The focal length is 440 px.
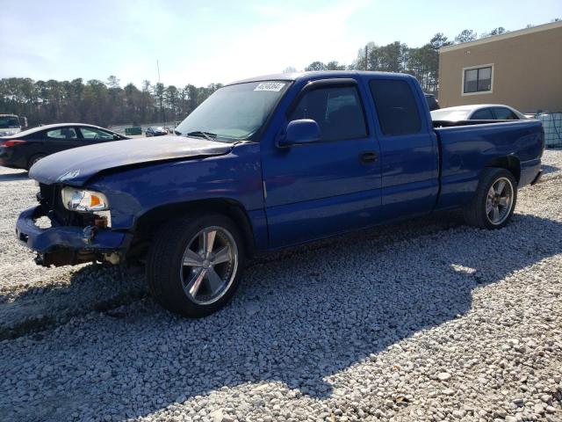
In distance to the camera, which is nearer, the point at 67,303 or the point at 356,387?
the point at 356,387

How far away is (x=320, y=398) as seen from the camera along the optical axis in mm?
2498

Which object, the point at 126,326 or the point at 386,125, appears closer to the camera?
the point at 126,326

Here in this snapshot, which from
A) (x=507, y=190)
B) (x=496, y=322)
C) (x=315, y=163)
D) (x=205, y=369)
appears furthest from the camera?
(x=507, y=190)

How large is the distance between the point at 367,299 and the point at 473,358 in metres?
1.05

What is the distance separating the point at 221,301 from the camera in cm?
358

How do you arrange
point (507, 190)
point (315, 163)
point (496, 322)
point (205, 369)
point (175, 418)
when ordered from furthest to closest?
point (507, 190), point (315, 163), point (496, 322), point (205, 369), point (175, 418)

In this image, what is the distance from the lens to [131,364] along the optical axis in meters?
2.87

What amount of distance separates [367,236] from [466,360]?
283cm

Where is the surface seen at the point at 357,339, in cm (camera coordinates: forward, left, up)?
(312, -54, -91)

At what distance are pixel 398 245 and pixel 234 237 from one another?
234cm

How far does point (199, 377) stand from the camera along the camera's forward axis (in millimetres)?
2717

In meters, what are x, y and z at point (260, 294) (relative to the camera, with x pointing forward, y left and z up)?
(3.93, 0.18, -0.74)

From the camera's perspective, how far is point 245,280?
14.0ft

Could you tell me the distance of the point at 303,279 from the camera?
14.0ft

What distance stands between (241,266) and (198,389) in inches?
48.9

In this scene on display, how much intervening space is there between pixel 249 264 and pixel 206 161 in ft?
5.31

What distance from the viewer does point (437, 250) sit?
5.00m

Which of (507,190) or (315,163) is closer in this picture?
(315,163)

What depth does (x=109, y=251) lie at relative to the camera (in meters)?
3.13

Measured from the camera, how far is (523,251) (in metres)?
4.86

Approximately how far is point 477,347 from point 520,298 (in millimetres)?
1004

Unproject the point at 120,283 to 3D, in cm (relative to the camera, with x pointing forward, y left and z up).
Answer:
(414, 150, -68)
